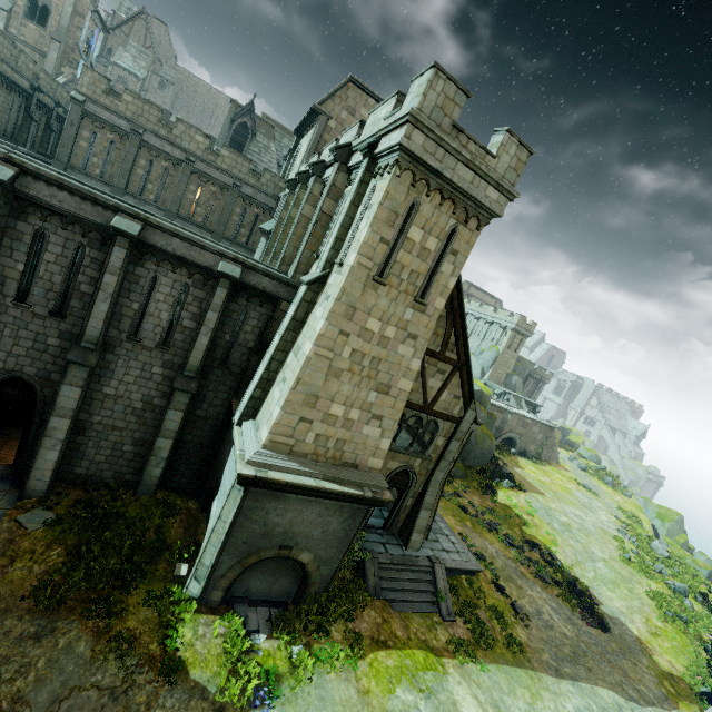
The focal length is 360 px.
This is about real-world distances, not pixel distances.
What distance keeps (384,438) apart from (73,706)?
32.1 feet

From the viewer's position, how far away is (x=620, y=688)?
16.0m

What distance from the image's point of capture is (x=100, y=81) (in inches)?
846

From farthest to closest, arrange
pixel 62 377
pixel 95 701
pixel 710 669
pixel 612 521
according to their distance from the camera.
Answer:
1. pixel 612 521
2. pixel 710 669
3. pixel 62 377
4. pixel 95 701

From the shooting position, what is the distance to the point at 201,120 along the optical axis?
69.7 m

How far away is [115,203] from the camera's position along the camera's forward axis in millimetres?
11039

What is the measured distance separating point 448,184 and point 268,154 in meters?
39.4

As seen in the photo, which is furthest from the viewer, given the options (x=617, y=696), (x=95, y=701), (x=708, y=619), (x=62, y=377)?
(x=708, y=619)

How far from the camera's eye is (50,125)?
28.8 metres

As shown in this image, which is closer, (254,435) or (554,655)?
(254,435)

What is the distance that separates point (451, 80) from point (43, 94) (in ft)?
110

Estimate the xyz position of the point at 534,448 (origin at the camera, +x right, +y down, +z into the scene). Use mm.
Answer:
(23495, 12223, 46844)

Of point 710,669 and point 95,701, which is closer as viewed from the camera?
point 95,701

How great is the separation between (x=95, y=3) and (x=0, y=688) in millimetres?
55359

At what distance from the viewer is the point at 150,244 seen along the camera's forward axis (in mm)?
11805

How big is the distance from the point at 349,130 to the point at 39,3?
4376 centimetres

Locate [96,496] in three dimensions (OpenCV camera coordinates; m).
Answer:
(-9.22, 5.00, 12.64)

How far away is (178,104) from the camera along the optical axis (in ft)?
222

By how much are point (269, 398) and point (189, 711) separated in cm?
791

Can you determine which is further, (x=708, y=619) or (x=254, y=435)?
(x=708, y=619)

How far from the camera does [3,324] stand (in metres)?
11.3

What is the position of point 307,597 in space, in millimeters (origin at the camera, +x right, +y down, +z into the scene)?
(-1677, 8385, 12336)

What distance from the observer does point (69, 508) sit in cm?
1195
